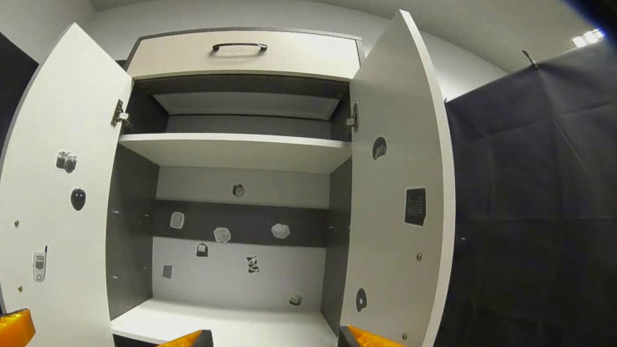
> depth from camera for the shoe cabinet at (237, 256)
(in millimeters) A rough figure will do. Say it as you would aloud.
Six hundred seventy-seven millimetres.
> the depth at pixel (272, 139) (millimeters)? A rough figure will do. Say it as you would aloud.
Four hundred ninety-one millimetres.
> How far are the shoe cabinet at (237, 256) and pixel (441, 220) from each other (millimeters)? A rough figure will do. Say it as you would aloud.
Five hundred ninety-seven millimetres.
